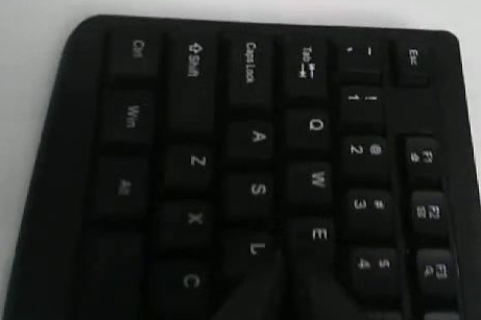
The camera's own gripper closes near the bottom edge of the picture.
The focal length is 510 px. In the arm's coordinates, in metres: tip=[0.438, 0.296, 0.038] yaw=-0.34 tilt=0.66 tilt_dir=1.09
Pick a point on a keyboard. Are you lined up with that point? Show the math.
Keyboard: at (209, 147)
Going straight down, the gripper lands at: (273, 314)
Gap right in the picture ≈ -0.021 m
Gap up in the picture ≈ 0.050 m
Picture right, in the arm's axes = (cos(yaw), sin(yaw)) = (cos(-0.34), sin(-0.34)) = (0.943, -0.333)
Picture up, in the arm's axes = (-sin(yaw), cos(yaw)) = (0.333, 0.943)
Move = gap right × picture right + gap up × picture up = -0.021 × (0.943, -0.333) + 0.050 × (0.333, 0.943) = (-0.003, 0.054) m
Target = tip + move = (0.438, 0.296) + (-0.003, 0.054) = (0.435, 0.350) m
Distance to move = √((-0.003)² + 0.054²) = 0.054 m
Lined up (within 0.02 m)? 0.054 ≥ 0.02, so no
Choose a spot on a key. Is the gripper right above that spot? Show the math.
Key: at (192, 83)
Going straight down, the gripper lands at: (273, 314)
Gap right in the picture ≈ -0.028 m
Gap up in the picture ≈ 0.072 m
Picture right, in the arm's axes = (cos(yaw), sin(yaw)) = (cos(-0.34), sin(-0.34)) = (0.943, -0.333)
Picture up, in the arm's axes = (-sin(yaw), cos(yaw)) = (0.333, 0.943)
Move = gap right × picture right + gap up × picture up = -0.028 × (0.943, -0.333) + 0.072 × (0.333, 0.943) = (-0.002, 0.077) m
Target = tip + move = (0.438, 0.296) + (-0.002, 0.077) = (0.436, 0.373) m
Distance to move = √((-0.002)² + 0.077²) = 0.077 m
Lined up (within 0.02 m)? 0.077 ≥ 0.02, so no
